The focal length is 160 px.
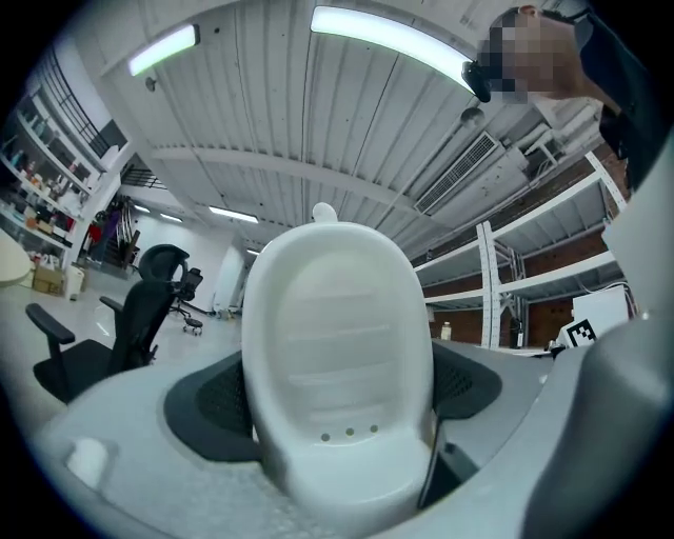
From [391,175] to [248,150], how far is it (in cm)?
192.4

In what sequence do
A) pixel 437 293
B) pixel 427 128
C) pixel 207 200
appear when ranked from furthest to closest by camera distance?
pixel 207 200 > pixel 437 293 > pixel 427 128

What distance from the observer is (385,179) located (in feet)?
5.97

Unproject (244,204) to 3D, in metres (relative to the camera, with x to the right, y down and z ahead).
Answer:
(-2.014, -1.317, 3.008)

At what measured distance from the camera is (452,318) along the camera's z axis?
1.69 m

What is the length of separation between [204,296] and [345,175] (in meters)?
4.75

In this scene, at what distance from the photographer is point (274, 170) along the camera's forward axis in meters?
1.79

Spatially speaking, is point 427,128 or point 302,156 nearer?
point 427,128

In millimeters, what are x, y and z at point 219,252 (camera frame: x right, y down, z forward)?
(-3528, -404, 4063)

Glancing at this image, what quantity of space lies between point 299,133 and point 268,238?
356.2 cm

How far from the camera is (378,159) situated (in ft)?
5.17

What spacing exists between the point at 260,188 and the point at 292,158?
1.02m

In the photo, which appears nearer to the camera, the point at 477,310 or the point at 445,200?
the point at 477,310

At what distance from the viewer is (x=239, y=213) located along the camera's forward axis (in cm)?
258.5

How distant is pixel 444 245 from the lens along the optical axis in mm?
2184

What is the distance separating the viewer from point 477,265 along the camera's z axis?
133.3 cm

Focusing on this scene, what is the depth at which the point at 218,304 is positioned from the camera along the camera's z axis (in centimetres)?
412.4

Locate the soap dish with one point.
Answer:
(337, 363)
